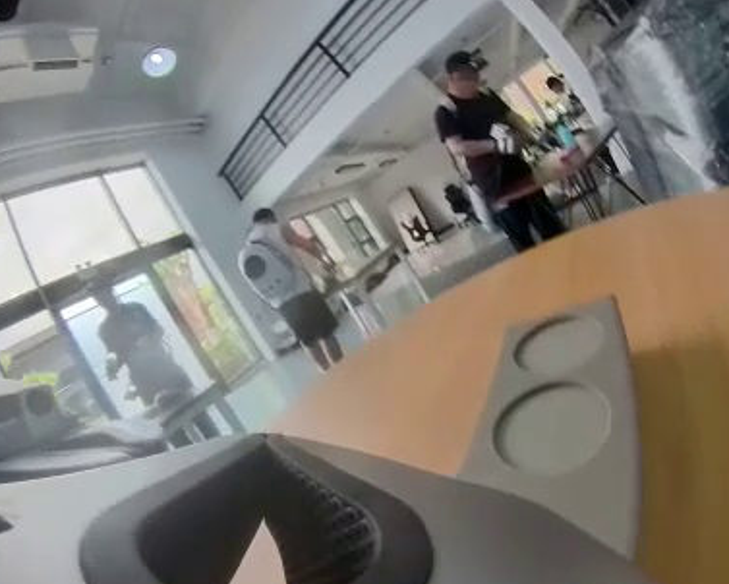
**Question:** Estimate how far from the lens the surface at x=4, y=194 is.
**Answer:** 2.25 m

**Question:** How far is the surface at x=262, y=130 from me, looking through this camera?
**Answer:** 5.03 m

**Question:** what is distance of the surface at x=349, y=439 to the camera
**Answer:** 0.45 m

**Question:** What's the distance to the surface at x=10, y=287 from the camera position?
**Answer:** 2.20 m

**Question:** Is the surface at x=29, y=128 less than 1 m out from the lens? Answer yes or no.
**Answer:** no

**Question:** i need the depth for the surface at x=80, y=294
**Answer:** 3.11 m

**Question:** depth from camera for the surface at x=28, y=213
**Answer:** 2.59 m

